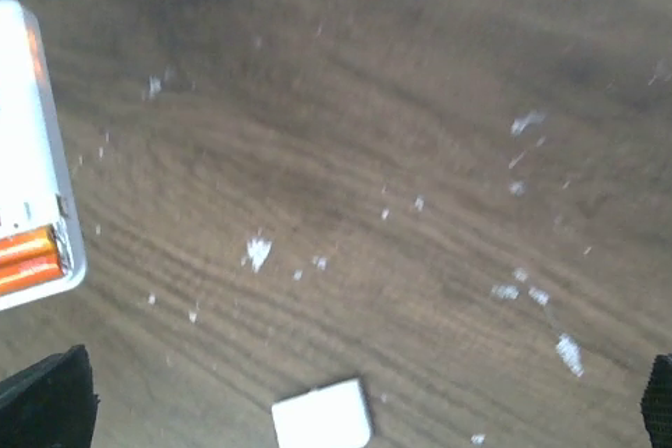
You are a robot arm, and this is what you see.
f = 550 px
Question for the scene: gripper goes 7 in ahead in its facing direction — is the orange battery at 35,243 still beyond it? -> no
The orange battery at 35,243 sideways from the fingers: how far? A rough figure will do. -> left 5 in
